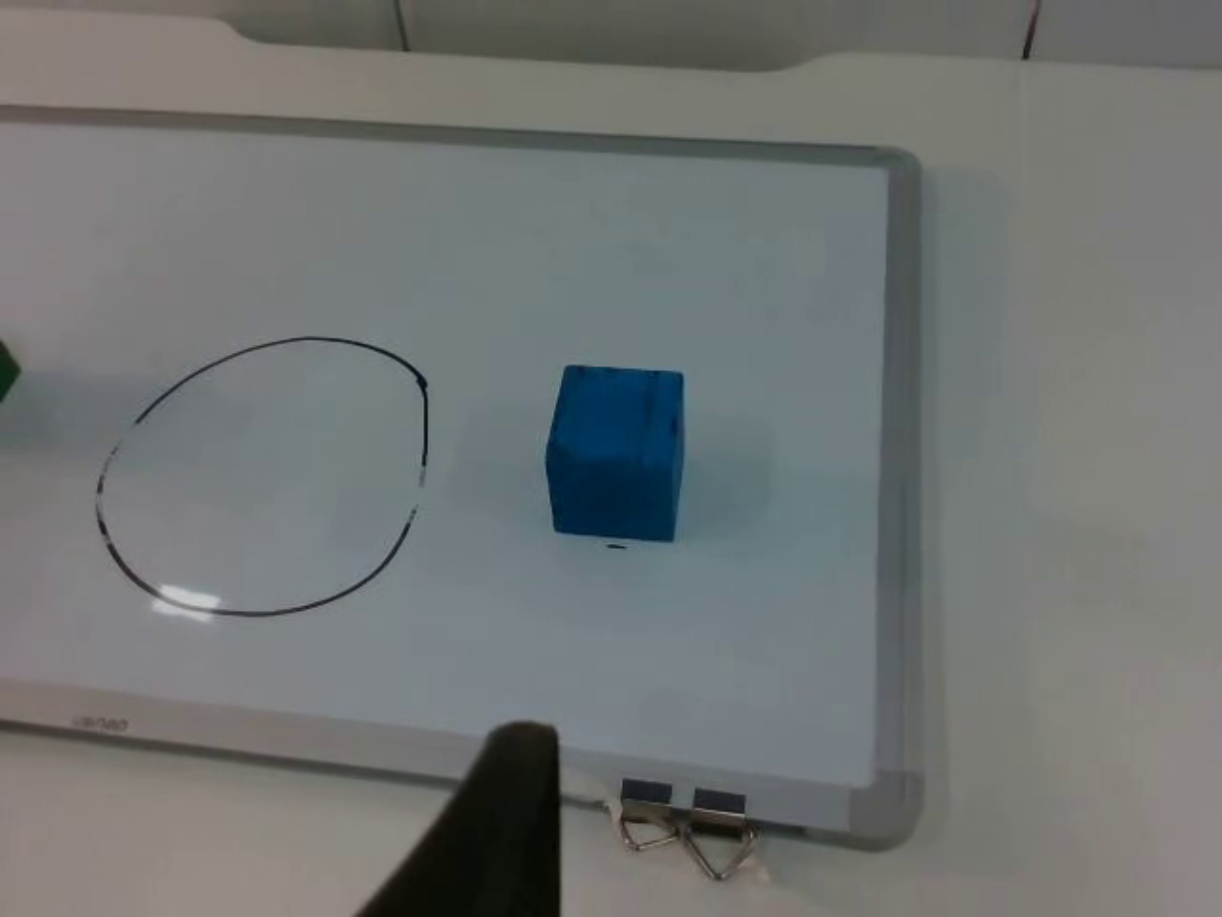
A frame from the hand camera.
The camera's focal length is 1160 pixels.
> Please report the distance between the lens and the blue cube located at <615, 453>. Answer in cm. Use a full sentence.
The blue cube located at <615, 453> sits 43 centimeters from the camera.
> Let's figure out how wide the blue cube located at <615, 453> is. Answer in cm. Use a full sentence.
The physical width of the blue cube located at <615, 453> comes out to 5 centimeters.
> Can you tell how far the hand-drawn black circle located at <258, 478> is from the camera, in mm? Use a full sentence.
Along the camera's viewing axis, the hand-drawn black circle located at <258, 478> is 505 millimeters out.
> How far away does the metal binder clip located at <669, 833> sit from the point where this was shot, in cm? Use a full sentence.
In this image, the depth of the metal binder clip located at <669, 833> is roughly 40 centimeters.
